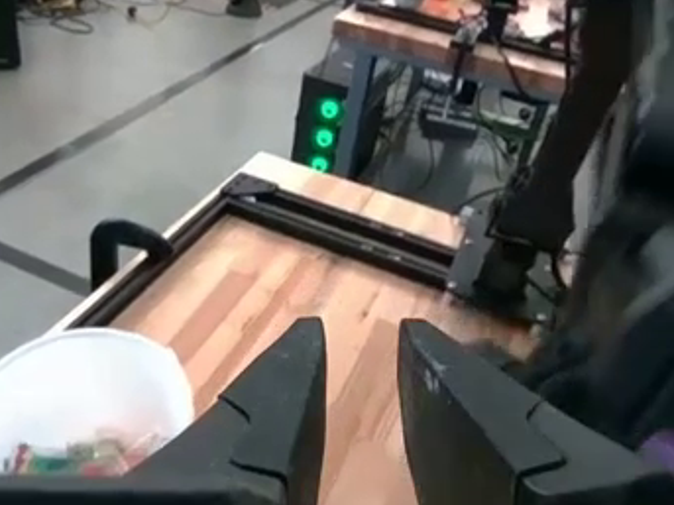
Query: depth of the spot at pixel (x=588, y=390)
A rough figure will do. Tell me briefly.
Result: The range from the camera to the spot at pixel (x=588, y=390) is 27 centimetres.
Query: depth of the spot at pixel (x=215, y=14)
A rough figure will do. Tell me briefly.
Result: The range from the camera to the spot at pixel (x=215, y=14) is 444 centimetres.
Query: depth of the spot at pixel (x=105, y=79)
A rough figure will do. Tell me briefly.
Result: The range from the camera to the spot at pixel (x=105, y=79) is 326 centimetres.
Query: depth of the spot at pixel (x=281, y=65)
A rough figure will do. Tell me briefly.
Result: The range from the camera to the spot at pixel (x=281, y=65) is 382 centimetres.
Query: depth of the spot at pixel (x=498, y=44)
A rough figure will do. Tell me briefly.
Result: The range from the camera to the spot at pixel (x=498, y=44) is 172 centimetres.
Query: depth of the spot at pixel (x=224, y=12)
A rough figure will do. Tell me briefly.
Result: The range from the camera to the spot at pixel (x=224, y=12) is 452 centimetres.
